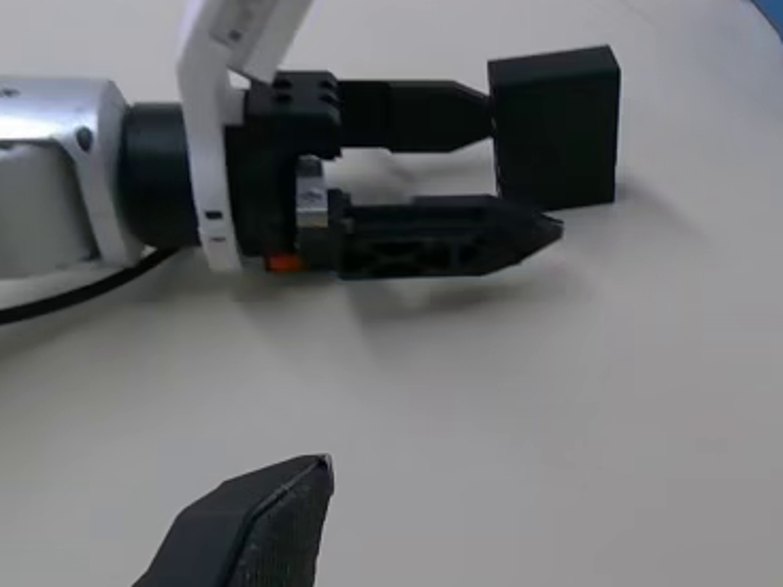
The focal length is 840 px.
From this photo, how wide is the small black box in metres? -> ~0.046 m
